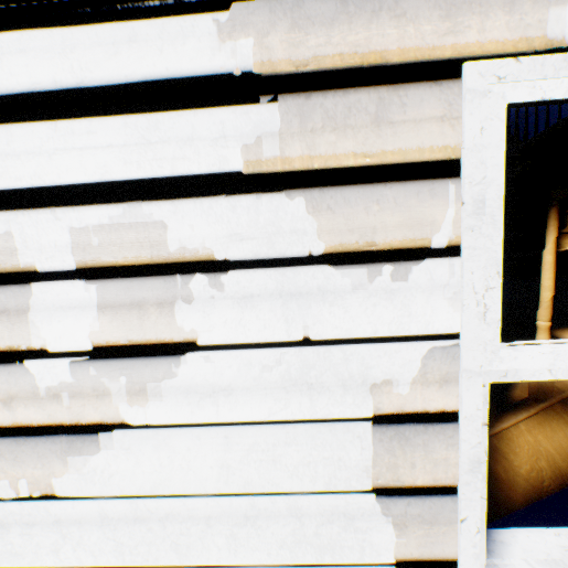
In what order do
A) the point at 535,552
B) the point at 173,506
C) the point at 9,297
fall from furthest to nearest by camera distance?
the point at 535,552 > the point at 173,506 > the point at 9,297

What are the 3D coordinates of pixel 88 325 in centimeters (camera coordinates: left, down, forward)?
(56, 12, 98)

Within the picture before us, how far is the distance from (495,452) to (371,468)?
0.54m

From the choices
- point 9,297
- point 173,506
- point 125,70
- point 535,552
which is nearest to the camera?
point 125,70

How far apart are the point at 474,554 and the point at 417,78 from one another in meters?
1.34

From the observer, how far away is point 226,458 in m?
1.05

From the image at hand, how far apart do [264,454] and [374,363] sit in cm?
42

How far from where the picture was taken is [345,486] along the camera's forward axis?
106 cm

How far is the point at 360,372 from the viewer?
101cm

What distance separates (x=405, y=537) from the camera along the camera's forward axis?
1.09 m

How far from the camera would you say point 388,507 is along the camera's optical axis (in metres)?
1.08

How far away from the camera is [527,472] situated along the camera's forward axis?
130 cm

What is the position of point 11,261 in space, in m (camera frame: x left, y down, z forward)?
(0.77, -0.06, 0.95)

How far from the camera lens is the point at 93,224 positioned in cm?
94

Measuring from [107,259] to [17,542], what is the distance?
38.1 inches

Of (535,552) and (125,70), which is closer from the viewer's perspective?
(125,70)

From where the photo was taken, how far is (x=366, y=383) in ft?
3.34

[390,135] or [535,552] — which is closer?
[390,135]

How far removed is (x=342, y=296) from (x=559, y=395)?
91 cm

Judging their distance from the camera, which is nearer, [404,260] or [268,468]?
[404,260]

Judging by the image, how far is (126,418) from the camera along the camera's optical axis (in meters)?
1.02

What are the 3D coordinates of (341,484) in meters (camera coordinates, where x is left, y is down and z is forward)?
(-0.17, 0.59, 1.06)

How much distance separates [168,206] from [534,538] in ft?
5.71
